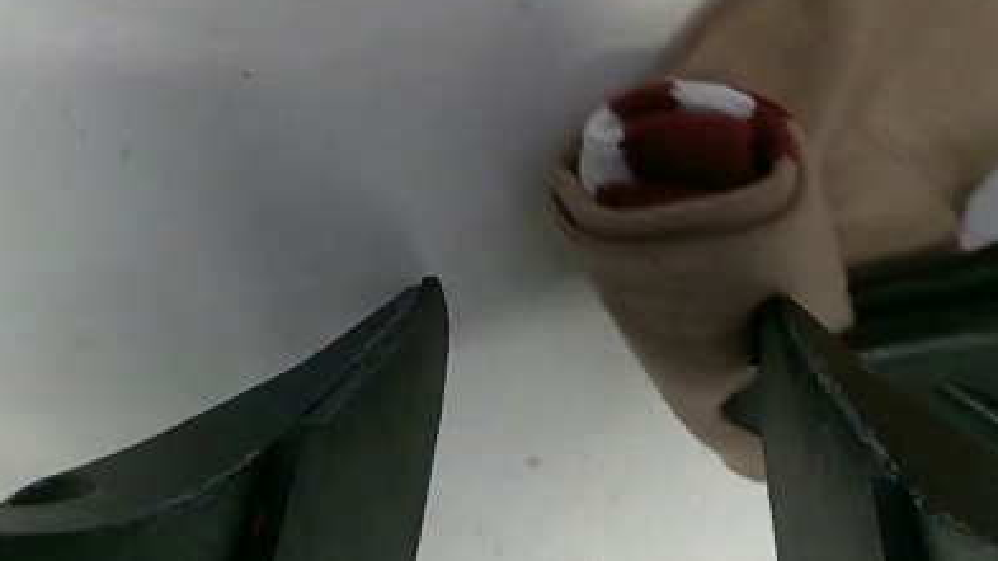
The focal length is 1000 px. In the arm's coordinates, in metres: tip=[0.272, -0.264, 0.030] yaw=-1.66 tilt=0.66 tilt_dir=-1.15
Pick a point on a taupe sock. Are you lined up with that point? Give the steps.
Taupe sock: pixel (902, 95)
Going straight down, the gripper lands at: (591, 304)
Error right in the picture ≈ 0.063 m
Error up in the picture ≈ 0.018 m
Picture right, in the arm's axes = (cos(yaw), sin(yaw)) = (cos(-1.66), sin(-1.66)) = (-0.089, -0.996)
Picture up, in the arm's axes = (-sin(yaw), cos(yaw)) = (0.996, -0.089)
Move = error right × picture right + error up × picture up = 0.063 × (-0.089, -0.996) + 0.018 × (0.996, -0.089) = (0.012, -0.064) m
Target = tip + move = (0.272, -0.264) + (0.012, -0.064) = (0.284, -0.328) m
Length of the move = √(0.012² + (-0.064)²) = 0.065 m
Lined up (within 0.02 m)? 0.065 ≥ 0.02, so no
